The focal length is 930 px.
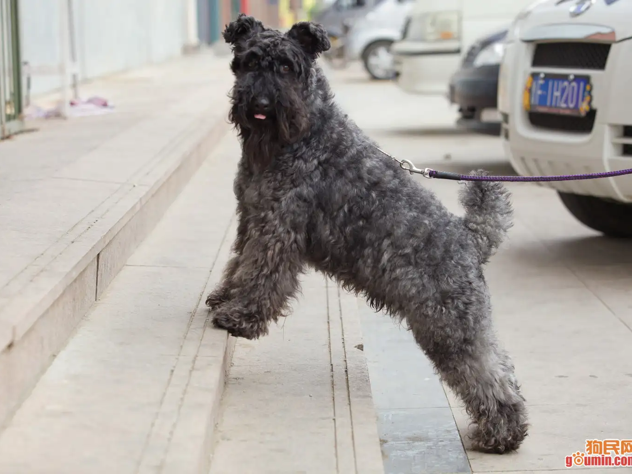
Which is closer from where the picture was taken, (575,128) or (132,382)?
(132,382)

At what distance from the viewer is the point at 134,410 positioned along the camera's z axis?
10.1 feet

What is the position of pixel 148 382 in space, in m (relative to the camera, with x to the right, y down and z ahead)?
(-0.60, 0.52, 3.31)

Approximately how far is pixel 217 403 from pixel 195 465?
2.37 feet

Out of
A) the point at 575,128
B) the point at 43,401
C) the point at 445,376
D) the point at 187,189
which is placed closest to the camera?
the point at 43,401

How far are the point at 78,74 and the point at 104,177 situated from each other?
5.83m

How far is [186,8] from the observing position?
30.2 metres

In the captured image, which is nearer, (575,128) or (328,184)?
(328,184)

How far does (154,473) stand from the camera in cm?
266

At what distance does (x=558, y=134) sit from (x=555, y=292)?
1.05m

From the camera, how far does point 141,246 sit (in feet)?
17.4

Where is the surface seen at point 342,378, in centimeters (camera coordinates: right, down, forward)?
(11, 61, 396)

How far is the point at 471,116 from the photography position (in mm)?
10177

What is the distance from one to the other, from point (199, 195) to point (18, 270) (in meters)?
3.61

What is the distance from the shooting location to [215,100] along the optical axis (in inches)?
485

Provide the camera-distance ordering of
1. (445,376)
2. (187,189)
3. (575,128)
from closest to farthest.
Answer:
(445,376) → (575,128) → (187,189)

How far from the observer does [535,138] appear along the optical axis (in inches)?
241

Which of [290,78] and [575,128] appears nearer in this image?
[290,78]

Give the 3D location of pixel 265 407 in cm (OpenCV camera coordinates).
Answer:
(-20, 67, 364)

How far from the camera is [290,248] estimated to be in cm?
373

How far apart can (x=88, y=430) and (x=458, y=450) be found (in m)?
1.49

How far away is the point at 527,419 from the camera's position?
361 centimetres

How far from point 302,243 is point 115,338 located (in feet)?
2.77
